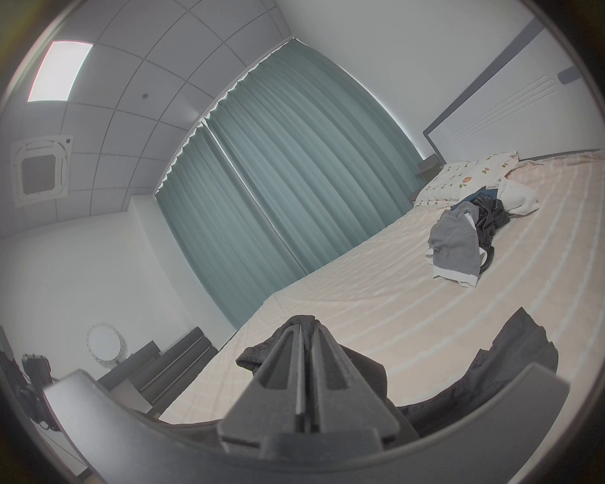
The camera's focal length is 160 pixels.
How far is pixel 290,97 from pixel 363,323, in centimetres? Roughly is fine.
214 cm
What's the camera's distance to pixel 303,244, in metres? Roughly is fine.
1.79 m
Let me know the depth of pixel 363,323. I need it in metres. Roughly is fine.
0.44 m
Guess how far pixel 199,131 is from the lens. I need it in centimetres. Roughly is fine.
182 cm
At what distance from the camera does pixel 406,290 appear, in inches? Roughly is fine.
17 in
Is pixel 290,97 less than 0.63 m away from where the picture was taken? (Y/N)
N
